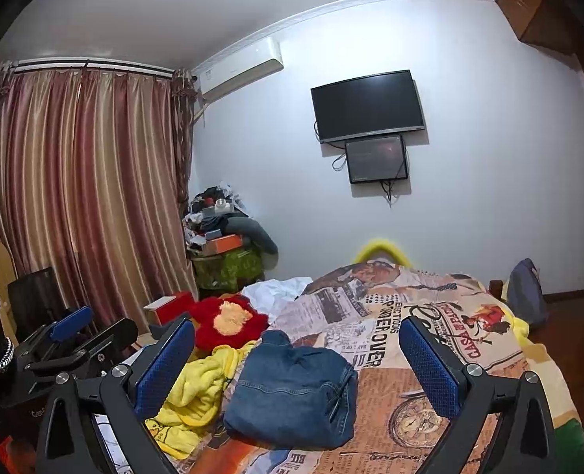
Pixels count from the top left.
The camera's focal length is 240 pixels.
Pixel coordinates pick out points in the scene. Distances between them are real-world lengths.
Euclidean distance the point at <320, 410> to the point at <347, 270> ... 74.4 cm
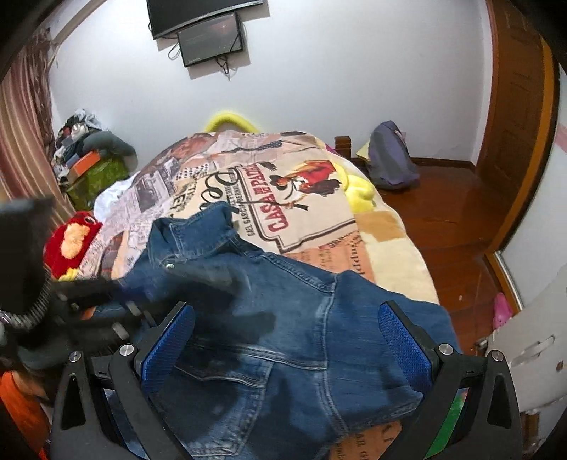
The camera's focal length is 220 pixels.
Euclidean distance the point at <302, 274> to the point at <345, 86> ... 140.1 cm
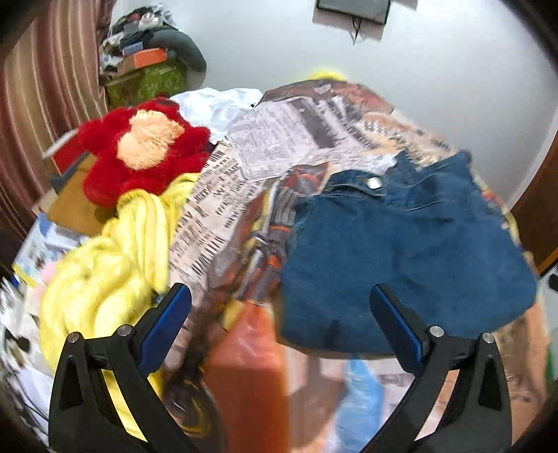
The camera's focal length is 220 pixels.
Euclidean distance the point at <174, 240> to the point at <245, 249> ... 8.2 cm
